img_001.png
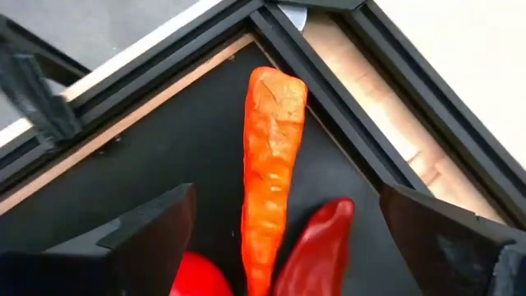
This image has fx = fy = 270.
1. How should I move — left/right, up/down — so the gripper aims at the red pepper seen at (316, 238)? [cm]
1.9 to the right / 5.0 down
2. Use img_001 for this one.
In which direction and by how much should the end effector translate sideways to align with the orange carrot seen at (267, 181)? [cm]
1.1 to the left
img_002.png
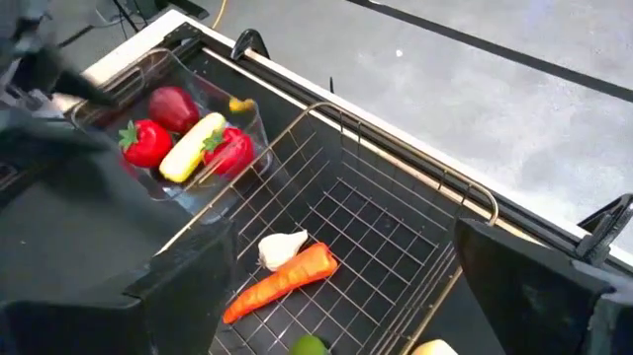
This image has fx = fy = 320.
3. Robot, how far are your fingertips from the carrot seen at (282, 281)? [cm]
27.5
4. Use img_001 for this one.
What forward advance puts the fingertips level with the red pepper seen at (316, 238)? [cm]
3.3
